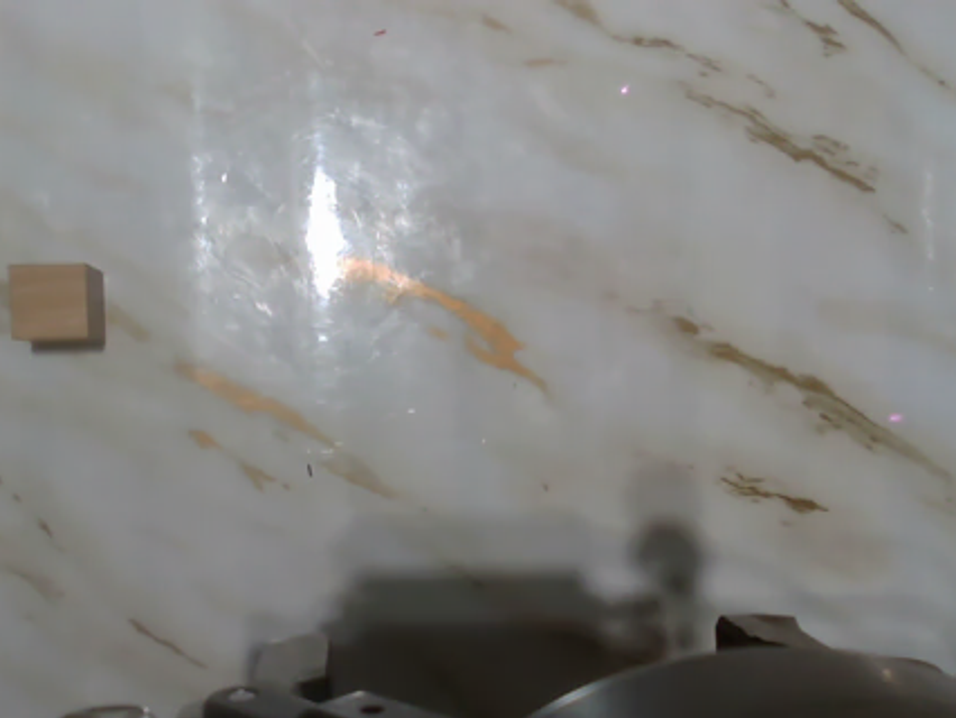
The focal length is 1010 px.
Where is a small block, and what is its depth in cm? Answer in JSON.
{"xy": [59, 290], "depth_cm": 39.8}
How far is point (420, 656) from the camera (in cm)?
43.2
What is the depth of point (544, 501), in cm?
42.9
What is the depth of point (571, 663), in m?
0.432
